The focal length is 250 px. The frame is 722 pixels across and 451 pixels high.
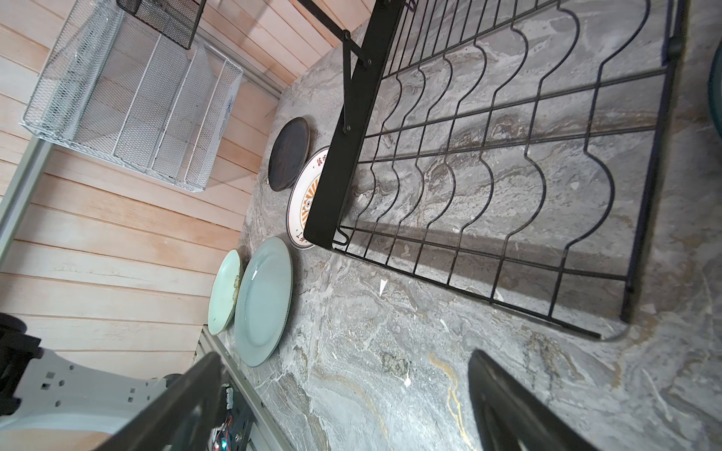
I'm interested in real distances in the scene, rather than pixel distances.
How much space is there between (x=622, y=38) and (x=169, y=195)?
851 mm

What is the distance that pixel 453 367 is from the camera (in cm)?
22.2

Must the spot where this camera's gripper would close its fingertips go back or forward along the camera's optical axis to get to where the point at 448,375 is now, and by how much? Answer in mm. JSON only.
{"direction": "forward", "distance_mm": 129}

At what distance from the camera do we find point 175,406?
0.064 m

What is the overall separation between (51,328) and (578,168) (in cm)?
93.8

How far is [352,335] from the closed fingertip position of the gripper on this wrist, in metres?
0.238

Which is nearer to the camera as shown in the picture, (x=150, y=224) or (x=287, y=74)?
(x=150, y=224)

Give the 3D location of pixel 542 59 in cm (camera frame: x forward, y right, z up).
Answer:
(23.5, 18.6, 14.2)

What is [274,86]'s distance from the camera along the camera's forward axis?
82.9 centimetres

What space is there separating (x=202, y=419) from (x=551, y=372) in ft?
0.709

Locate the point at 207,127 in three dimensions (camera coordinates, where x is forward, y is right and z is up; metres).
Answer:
(0.641, -0.344, 0.223)

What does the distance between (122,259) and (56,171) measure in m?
0.223

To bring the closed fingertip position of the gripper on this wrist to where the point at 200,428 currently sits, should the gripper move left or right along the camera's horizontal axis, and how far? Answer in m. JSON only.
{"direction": "left", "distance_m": 0.039}

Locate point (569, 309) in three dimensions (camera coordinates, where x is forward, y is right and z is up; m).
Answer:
(0.176, 0.159, -0.057)

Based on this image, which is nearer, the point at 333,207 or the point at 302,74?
the point at 333,207

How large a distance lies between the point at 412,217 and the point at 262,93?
0.760m

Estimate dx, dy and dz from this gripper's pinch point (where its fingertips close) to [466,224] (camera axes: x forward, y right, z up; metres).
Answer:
(0.128, 0.110, 0.048)

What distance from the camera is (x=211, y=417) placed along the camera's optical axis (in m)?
0.077

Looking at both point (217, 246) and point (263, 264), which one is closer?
point (263, 264)

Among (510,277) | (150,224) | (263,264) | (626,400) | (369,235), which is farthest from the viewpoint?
(150,224)

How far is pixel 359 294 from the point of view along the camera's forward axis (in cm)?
32.6

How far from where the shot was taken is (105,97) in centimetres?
58.9

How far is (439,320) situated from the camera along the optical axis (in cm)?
24.1

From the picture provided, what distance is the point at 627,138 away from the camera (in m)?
0.177

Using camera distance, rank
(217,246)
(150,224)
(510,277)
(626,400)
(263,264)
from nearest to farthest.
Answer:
(626,400) → (510,277) → (263,264) → (150,224) → (217,246)

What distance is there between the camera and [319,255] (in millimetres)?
416

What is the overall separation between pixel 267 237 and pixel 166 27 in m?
0.478
